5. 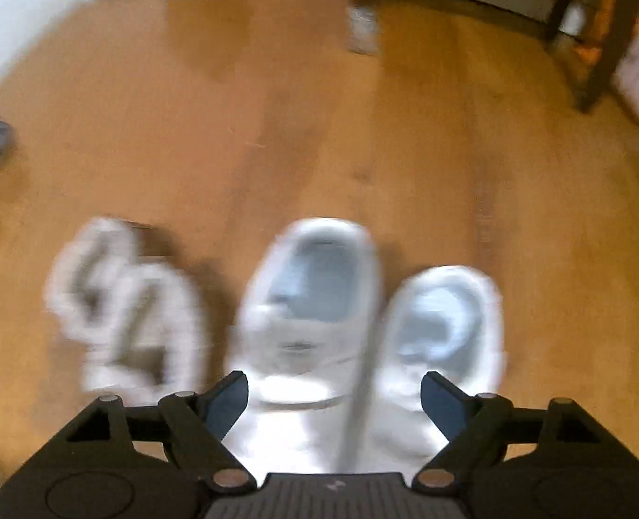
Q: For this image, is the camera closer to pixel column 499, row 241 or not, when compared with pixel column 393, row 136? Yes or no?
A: yes
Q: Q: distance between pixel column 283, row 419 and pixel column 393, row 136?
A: 0.336 m
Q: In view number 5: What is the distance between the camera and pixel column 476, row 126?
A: 0.407 m
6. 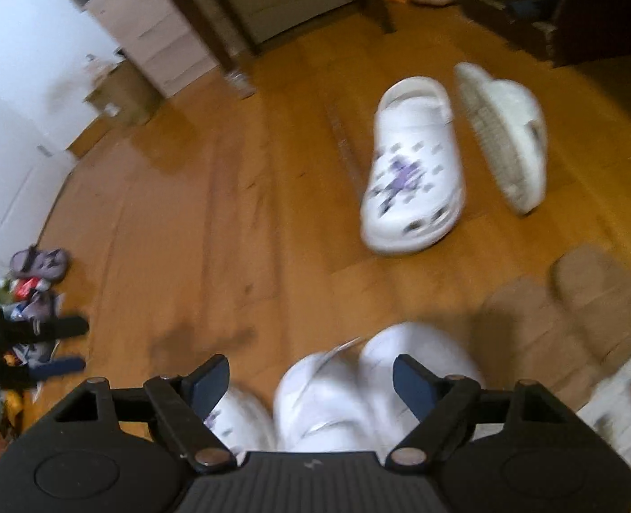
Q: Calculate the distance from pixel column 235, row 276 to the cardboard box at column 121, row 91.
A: 1.109 m
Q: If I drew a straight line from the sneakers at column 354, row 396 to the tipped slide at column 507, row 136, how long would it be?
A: 0.299 m
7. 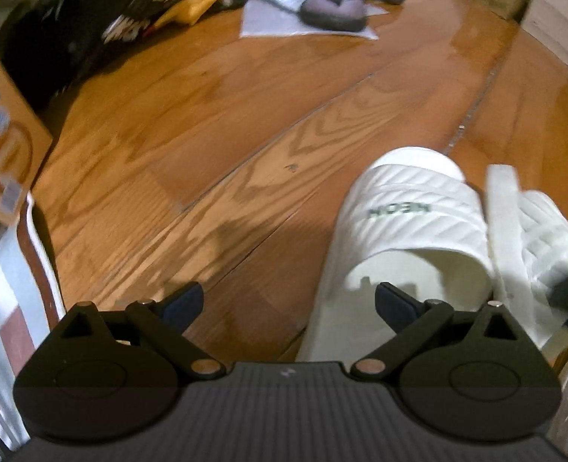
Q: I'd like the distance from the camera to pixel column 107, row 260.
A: 0.221 m
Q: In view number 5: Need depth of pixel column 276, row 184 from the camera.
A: 0.368 m
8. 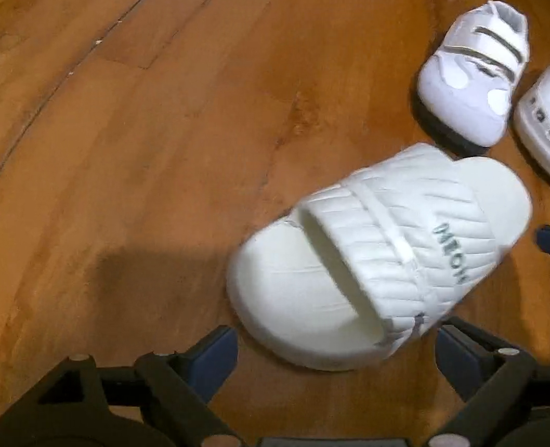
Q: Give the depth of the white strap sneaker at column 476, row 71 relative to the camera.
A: 0.318 m
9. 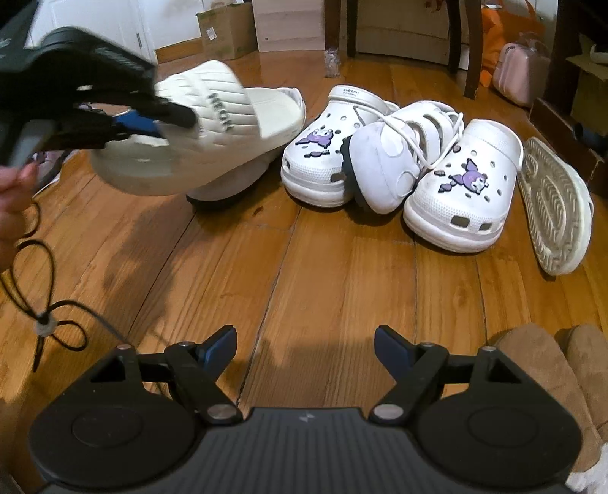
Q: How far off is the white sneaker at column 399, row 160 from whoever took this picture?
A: 0.257 m
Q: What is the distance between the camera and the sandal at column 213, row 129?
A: 0.213 m
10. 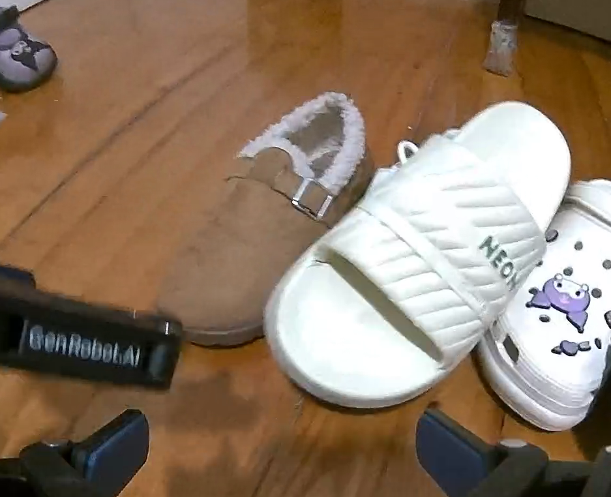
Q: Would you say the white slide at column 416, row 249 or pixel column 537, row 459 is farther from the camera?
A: the white slide at column 416, row 249
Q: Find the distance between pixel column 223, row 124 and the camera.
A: 0.579 m
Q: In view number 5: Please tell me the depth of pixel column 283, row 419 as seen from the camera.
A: 0.195 m
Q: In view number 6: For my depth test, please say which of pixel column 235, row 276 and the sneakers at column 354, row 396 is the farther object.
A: pixel column 235, row 276
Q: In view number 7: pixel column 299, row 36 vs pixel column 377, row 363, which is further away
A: pixel column 299, row 36
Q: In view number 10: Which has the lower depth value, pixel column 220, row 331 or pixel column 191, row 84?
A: pixel column 220, row 331
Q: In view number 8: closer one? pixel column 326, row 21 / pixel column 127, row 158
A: pixel column 127, row 158
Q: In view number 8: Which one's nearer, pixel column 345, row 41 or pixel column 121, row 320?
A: pixel column 121, row 320
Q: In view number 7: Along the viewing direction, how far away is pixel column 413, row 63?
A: 0.354 m
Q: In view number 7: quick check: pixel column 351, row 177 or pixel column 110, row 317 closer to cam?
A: pixel column 110, row 317
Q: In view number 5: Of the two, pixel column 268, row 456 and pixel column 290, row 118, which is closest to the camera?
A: pixel column 268, row 456
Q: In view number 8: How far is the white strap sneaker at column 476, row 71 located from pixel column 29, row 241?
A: 0.400 m
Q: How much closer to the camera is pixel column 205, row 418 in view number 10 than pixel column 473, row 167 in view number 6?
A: 0.112 m
